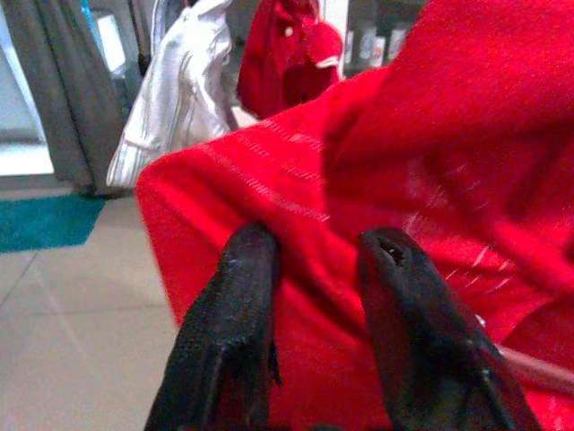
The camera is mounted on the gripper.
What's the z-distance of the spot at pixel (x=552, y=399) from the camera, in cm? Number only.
10.5
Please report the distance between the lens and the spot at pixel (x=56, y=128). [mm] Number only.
1066
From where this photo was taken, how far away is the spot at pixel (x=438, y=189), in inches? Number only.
4.0
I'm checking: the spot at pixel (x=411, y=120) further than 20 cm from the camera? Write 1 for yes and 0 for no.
0
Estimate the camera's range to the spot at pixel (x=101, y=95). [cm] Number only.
105.0
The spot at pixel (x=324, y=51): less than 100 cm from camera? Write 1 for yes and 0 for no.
1
